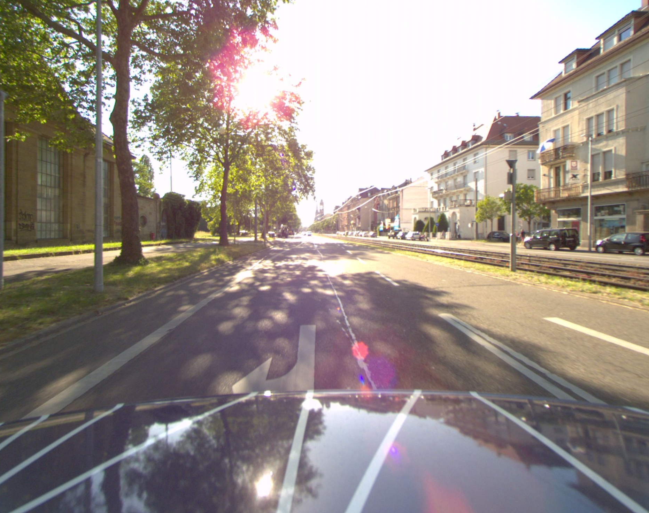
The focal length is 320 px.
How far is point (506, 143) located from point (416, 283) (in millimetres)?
54815

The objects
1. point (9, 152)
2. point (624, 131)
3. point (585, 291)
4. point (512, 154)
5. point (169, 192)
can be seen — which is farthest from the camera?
point (512, 154)

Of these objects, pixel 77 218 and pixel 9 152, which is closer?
pixel 9 152

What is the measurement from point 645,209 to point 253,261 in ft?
91.5

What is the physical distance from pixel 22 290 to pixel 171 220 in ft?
107

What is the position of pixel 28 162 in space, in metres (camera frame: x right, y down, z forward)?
(-16.59, -5.25, 16.57)

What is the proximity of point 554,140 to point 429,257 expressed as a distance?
25448mm

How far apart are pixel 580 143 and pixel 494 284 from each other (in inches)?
1087

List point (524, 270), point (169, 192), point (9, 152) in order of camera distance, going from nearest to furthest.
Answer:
point (524, 270) < point (9, 152) < point (169, 192)

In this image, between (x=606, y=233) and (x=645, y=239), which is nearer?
(x=645, y=239)

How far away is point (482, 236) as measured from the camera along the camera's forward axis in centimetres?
5430

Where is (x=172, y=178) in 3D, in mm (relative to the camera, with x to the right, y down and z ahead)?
(-20057, -10162, 39920)

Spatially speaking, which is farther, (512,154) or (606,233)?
(512,154)

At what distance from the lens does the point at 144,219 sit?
3137cm

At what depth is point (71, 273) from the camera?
10.9m

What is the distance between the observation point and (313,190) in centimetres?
5495

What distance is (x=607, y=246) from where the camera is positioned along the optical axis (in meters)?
22.5

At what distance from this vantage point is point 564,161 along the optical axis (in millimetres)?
30436

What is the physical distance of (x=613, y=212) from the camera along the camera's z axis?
2630 centimetres

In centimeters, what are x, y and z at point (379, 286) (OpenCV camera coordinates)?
(150, 83, 907)

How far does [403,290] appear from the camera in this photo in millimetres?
8395

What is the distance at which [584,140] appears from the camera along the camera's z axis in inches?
1071

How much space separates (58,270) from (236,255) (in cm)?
939
